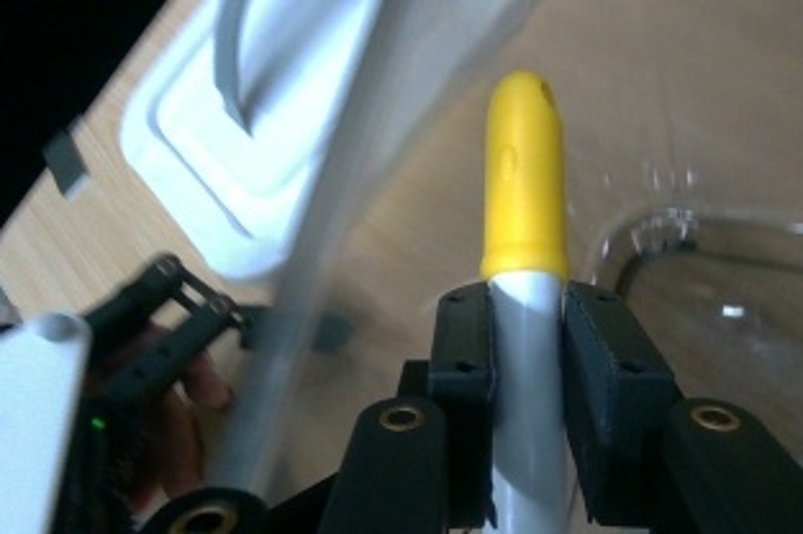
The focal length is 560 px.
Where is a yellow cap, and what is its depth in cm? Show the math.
Pixel: (524, 180)
Endpoints: (486, 175), (563, 175)
Size in pixels = 563 - 486 = 77 px
Physical size ~ 1.8 cm
Depth = focal length * physical size / size in pixels = 560 * 1.8 / 77 = 13.1 cm
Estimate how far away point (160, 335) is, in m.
0.189
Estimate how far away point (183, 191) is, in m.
0.293
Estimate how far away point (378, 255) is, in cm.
24.4
